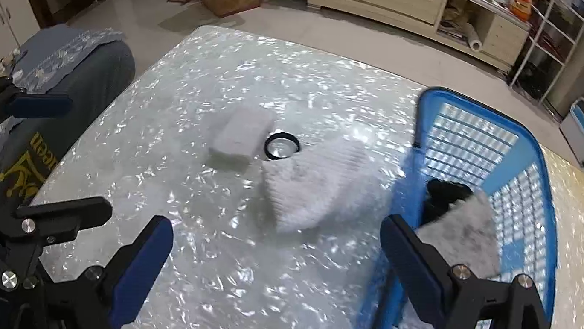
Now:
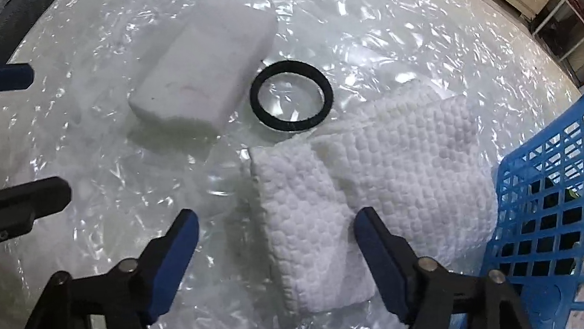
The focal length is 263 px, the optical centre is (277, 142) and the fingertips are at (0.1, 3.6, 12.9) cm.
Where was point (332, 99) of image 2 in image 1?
[300, 149]
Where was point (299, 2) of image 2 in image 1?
[288, 102]
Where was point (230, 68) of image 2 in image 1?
[255, 135]
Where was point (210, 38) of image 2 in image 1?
[245, 122]
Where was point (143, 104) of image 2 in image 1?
[216, 148]
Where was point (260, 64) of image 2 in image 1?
[268, 134]
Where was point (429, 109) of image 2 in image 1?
[341, 145]
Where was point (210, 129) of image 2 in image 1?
[247, 159]
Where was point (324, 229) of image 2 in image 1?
[292, 191]
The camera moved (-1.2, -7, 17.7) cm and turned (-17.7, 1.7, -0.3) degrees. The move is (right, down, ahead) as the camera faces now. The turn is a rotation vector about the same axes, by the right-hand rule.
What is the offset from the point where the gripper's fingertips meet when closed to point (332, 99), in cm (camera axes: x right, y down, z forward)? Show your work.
Match in image 1: (300, 149)
Lens distortion: small
Without the rotation = (300, 149) rotated by (17.7, -1.7, 0.3) degrees = (293, 66)
Disparity in x = 293 - 332 = -39 px
Pixels from centre = 293 - 277 = 16 px
Depth = (focal length * move right - pixels from centre * move ahead) / disparity = (263 * (-1.2) - 16 * 17.7) / (-39) = (-315.6 - 283.2) / (-39) = -598.8 / (-39) = 15.4 cm
Right of the camera = (x - centre x) * depth / focal length = (332 - 277) * 15.4 / 263 = 3.2 cm
Down from the camera = (y - centre y) * depth / focal length = (99 - 142) * 15.4 / 263 = -2.5 cm
Offset = (right, down, depth) - fingertips = (3.2, -2.5, 15.4) - (0.1, 3.6, 12.9) = (3.1, -6.1, 2.5) cm
Between the fingers? no
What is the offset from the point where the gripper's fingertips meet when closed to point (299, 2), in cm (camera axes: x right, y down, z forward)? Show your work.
Match in image 1: (288, 102)
Lens distortion: too large to triangulate
Estimated depth ≈ 18.4 cm
Right of the camera ≈ 1.7 cm
Down from the camera ≈ -10.9 cm
Offset = (right, down, depth) - fingertips = (1.7, -10.9, 18.4) - (0.1, 3.6, 12.9) = (1.6, -14.5, 5.5) cm
Between the fingers? no
